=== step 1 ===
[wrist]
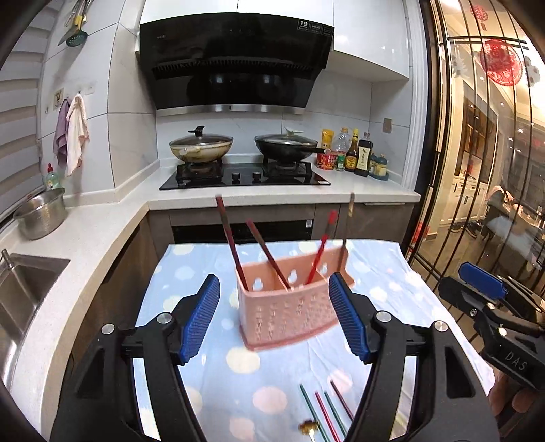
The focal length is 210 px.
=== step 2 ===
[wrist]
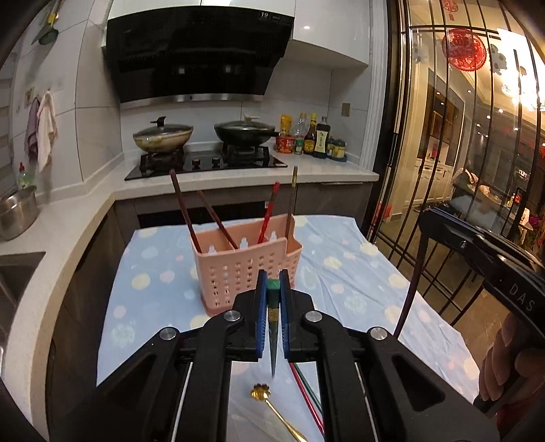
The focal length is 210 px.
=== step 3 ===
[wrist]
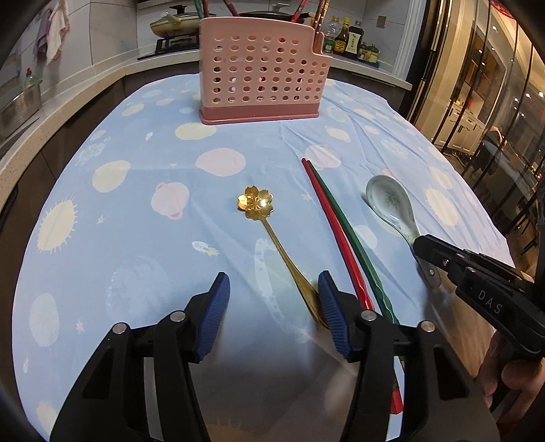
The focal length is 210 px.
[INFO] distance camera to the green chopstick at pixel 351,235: 16 cm.
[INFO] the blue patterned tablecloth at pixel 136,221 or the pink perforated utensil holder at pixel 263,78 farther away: The pink perforated utensil holder.
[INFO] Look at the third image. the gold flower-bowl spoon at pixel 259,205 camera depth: 16 cm.
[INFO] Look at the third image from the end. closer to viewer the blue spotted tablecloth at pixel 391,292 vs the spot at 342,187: The blue spotted tablecloth at pixel 391,292.
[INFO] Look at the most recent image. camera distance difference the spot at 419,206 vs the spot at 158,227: 5 cm.
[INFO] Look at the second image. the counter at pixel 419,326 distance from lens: 32 cm.
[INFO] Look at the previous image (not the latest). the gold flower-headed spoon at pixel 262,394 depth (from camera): 21 cm.
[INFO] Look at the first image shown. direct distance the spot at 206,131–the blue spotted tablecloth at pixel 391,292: 123 cm.
